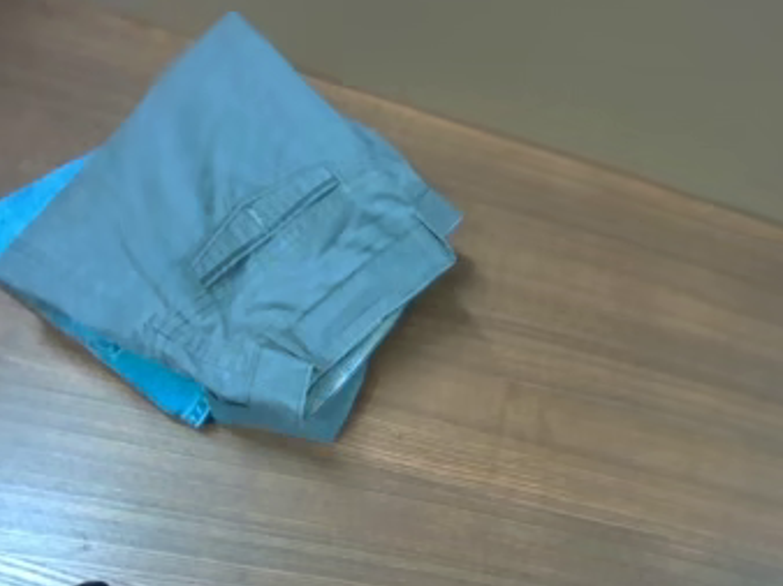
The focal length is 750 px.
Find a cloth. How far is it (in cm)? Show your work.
Pixel: (237, 246)
Edges: (109, 140), (364, 362)
Size in the image = sqrt((364 - 109)^2 + (362 - 140)^2) = 338 px
Actual size ≈ 23.1 cm
Distance from the camera = focal length * actual size / size in the image = 750 * 23.1 / 338 = 51.3 cm
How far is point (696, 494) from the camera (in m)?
0.617
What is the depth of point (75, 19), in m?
0.697
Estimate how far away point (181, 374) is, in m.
0.481
